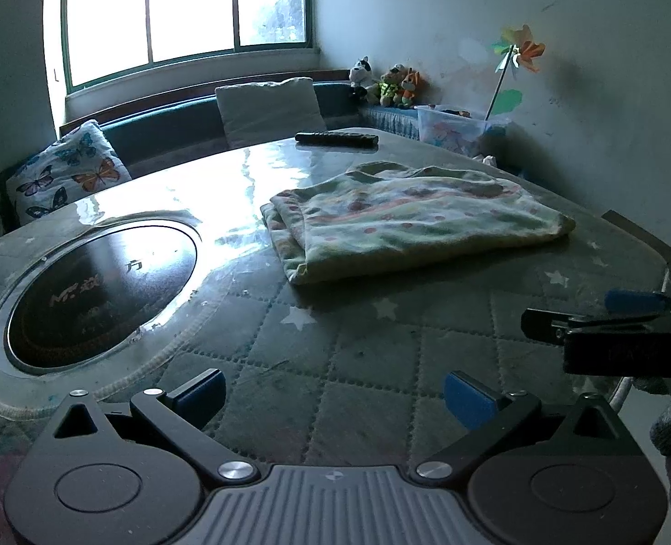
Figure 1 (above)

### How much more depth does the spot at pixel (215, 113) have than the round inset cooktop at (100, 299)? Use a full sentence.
Taking the round inset cooktop at (100, 299) as the reference, the spot at pixel (215, 113) is farther away by 1.461 m.

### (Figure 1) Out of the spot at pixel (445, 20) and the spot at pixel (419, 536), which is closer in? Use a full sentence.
The spot at pixel (445, 20) and the spot at pixel (419, 536) differ in depth, and the closer of them is the spot at pixel (419, 536).

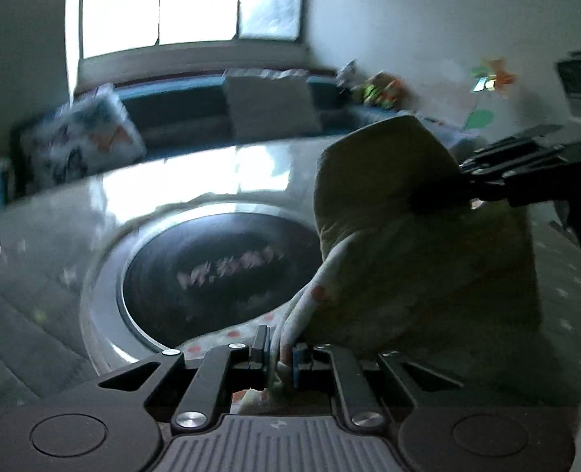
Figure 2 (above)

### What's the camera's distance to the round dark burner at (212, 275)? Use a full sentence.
The depth at the round dark burner at (212, 275) is 0.288 m.

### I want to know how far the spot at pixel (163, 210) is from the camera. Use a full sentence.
Relative to the camera, the spot at pixel (163, 210) sits at a depth of 0.387 m.

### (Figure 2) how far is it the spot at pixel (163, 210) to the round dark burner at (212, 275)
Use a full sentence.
The straight-line distance between the spot at pixel (163, 210) and the round dark burner at (212, 275) is 0.157 m.

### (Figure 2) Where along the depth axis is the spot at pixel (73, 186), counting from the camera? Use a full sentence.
Measured from the camera, the spot at pixel (73, 186) is 0.457 m away.

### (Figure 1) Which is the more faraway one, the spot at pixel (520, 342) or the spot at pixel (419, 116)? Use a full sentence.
Looking at the spot at pixel (520, 342) and the spot at pixel (419, 116), the one further back is the spot at pixel (419, 116).

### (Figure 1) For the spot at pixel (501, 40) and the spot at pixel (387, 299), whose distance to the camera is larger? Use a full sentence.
In terms of distance to the camera, between the spot at pixel (501, 40) and the spot at pixel (387, 299) the larger belongs to the spot at pixel (501, 40).

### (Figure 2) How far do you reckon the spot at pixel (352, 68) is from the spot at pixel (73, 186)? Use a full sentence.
The distance of the spot at pixel (352, 68) from the spot at pixel (73, 186) is about 2.268 m.

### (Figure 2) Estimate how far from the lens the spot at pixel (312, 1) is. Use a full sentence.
The distance between the lens and the spot at pixel (312, 1) is 2.300 m.

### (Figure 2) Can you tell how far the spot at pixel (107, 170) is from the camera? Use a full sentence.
The camera is separated from the spot at pixel (107, 170) by 1.287 m.

